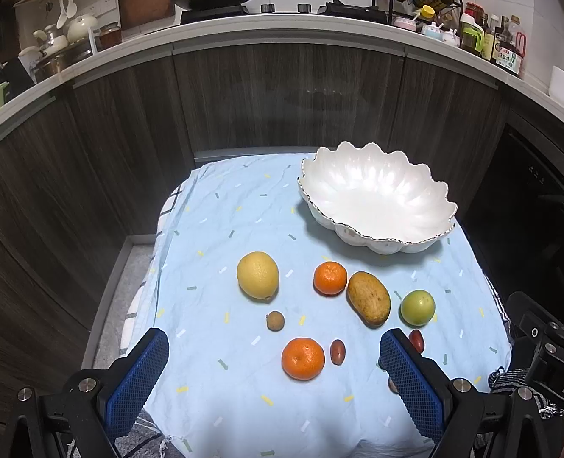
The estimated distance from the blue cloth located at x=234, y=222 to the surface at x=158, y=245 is 136 mm.
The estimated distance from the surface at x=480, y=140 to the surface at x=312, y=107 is 590 mm.
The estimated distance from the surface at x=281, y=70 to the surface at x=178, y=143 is 358 mm.
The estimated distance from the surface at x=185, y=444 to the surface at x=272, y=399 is 113 mm.
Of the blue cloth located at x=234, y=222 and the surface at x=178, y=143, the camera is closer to the blue cloth located at x=234, y=222.
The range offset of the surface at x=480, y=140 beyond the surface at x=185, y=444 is 465 mm.
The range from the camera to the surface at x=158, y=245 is 398 mm.
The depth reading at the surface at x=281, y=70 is 567 mm.
